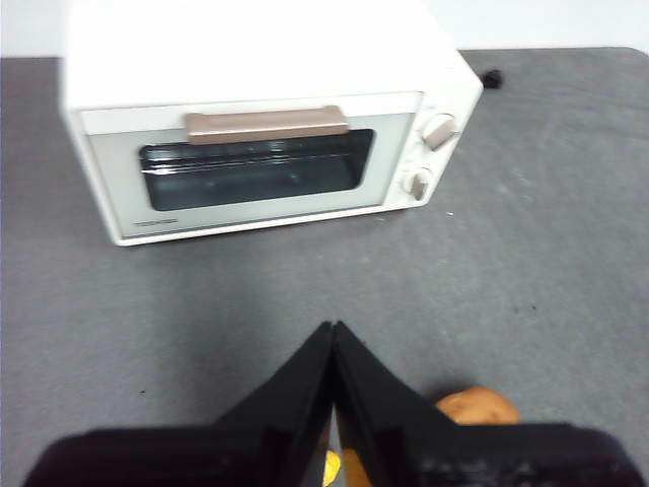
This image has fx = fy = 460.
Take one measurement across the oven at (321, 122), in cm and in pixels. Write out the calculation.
Actual size ~ 35.8 cm
Opposite edges: (67, 122), (465, 122)
Size in pixels = 465 - 67 = 398 px
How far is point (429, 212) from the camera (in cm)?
61.3
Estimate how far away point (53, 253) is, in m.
0.49
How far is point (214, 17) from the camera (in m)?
0.43
